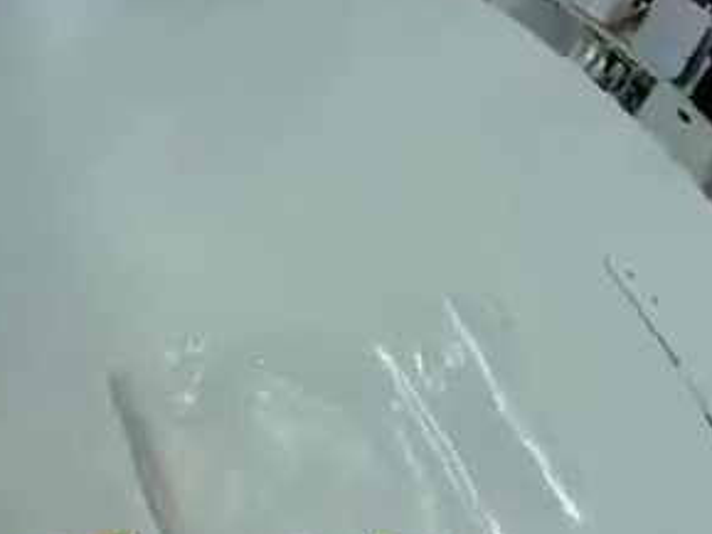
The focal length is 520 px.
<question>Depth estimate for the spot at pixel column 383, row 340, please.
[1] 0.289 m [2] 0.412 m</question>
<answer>[1] 0.289 m</answer>
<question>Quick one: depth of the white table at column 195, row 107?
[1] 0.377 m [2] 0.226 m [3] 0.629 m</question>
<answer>[1] 0.377 m</answer>
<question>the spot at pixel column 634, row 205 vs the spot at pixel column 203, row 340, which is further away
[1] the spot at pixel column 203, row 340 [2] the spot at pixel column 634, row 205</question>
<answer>[2] the spot at pixel column 634, row 205</answer>
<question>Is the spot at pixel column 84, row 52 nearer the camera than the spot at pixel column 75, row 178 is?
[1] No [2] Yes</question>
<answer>[1] No</answer>
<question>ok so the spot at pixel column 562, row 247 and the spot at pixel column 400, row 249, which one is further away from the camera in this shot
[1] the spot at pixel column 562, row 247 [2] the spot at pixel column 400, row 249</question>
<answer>[1] the spot at pixel column 562, row 247</answer>
